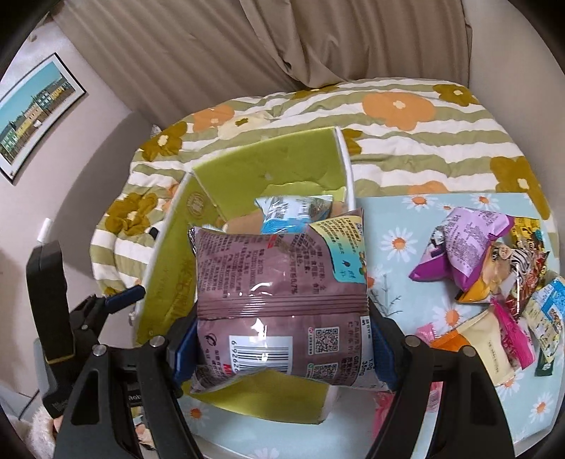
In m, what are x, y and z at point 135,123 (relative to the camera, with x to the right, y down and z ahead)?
(-1.053, -0.833, 1.110)

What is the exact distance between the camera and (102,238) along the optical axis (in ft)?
2.434

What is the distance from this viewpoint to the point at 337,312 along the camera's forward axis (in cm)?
8.3

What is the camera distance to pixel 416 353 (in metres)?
0.061

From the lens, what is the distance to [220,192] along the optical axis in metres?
0.361

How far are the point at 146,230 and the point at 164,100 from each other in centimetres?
97.2

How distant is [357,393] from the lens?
8.04 inches

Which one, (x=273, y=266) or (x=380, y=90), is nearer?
(x=273, y=266)

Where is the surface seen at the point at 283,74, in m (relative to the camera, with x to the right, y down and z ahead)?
(0.006, -0.975, 1.001)

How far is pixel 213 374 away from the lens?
0.263ft

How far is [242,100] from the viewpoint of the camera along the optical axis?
1.074 meters

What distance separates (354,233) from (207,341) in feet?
0.279

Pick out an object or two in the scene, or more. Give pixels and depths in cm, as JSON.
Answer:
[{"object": "tabletop", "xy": [406, 219], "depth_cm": 29.4}, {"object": "brown bag", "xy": [279, 282], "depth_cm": 8.4}]

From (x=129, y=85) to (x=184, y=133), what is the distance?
2.314ft

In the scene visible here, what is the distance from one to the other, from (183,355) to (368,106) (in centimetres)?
94.3

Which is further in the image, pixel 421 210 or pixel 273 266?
pixel 421 210

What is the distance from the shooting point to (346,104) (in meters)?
0.745

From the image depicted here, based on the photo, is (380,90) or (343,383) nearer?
(343,383)
